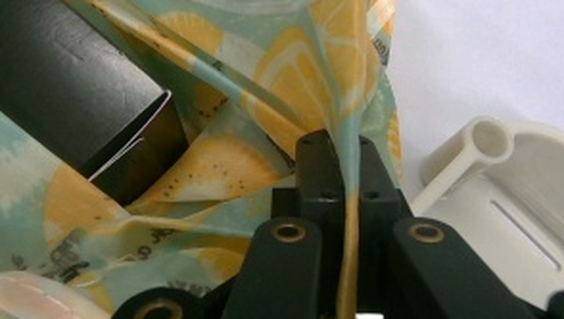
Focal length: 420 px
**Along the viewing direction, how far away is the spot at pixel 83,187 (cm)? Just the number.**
9.3

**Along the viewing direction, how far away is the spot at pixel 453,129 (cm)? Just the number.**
17.3

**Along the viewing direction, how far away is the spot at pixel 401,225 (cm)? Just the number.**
7.2

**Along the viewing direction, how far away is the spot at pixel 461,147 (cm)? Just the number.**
13.1

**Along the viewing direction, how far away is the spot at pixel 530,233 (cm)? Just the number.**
16.0

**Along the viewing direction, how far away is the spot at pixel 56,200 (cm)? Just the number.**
8.7

